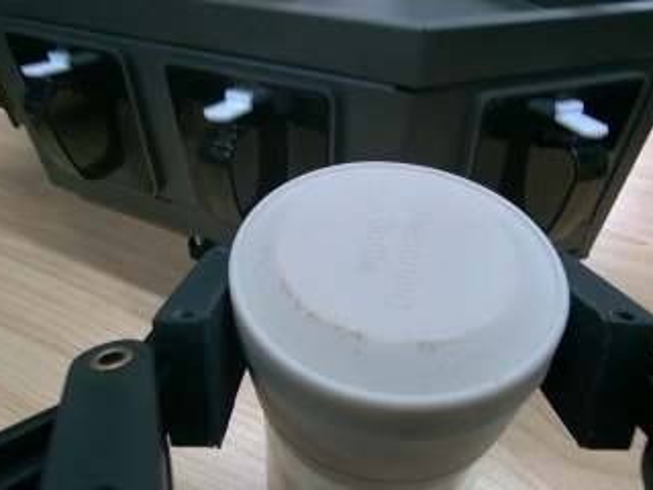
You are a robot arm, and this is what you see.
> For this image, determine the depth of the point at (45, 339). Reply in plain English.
The point at (45, 339) appears at a camera distance of 21.3cm.
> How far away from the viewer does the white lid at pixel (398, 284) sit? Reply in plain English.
In camera coordinates, the white lid at pixel (398, 284) has a depth of 7.2cm.
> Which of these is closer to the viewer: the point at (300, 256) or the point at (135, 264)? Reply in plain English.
Checking the point at (300, 256) against the point at (135, 264), the one with less depth is the point at (300, 256).
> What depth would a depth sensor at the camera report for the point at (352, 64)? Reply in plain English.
Along the camera's viewing axis, the point at (352, 64) is 14.7cm out.
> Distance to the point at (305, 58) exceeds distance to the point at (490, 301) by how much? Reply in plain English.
The range offset of the point at (305, 58) beyond the point at (490, 301) is 8.4cm.
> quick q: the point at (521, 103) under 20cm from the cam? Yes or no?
Yes.
